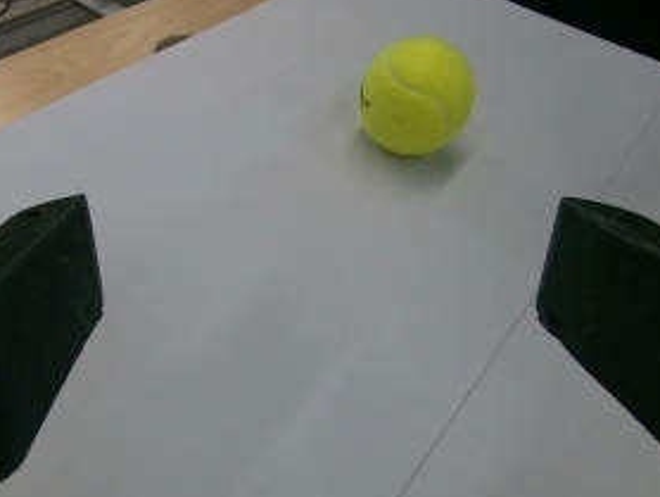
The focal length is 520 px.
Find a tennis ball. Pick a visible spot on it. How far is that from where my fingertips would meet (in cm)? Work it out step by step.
Where the fingertips would meet: at (309, 244), depth ≈ 10.8 cm
Tennis ball: at (419, 86), depth ≈ 27.6 cm
Forward = object depth - fingertip depth = 27.6 - 10.8 = 16.8 cm
Right of the fingertips ≈ 6.6 cm
Down from the fingertips ≈ -9.2 cm
Straight-line distance = √(forward² + right² + down²) = √(16.8² + 6.6² + (-9.2)²) = 20.3 cm
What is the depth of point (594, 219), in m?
0.083
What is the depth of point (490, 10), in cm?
45.7
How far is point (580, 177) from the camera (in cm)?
32.4
